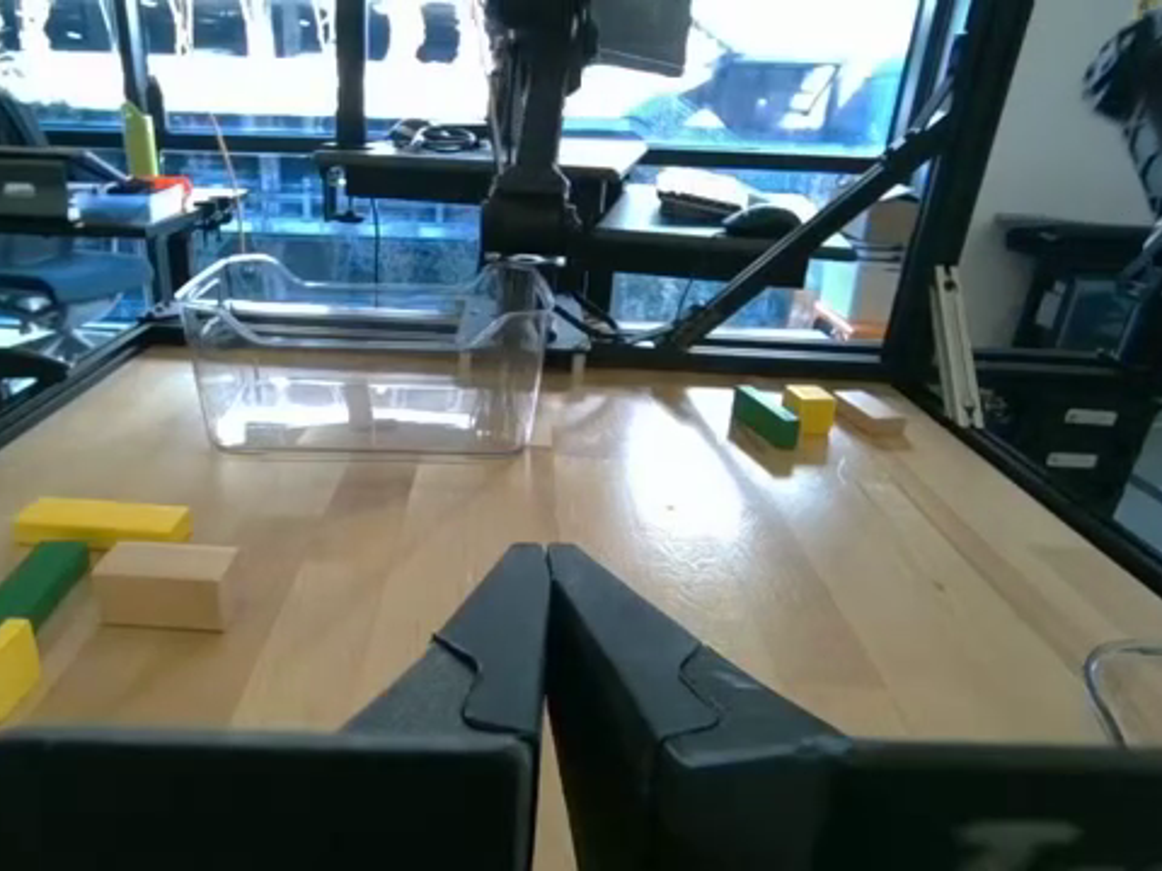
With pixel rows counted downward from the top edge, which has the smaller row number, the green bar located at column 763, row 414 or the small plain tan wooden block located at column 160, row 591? The green bar
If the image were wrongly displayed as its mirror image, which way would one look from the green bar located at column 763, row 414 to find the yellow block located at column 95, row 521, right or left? Right
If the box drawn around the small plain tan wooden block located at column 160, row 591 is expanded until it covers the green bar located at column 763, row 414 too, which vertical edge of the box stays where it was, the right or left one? Left
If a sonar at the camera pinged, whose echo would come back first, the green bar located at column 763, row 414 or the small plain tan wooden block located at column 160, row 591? The small plain tan wooden block
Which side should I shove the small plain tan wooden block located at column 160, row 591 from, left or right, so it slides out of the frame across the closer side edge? Right
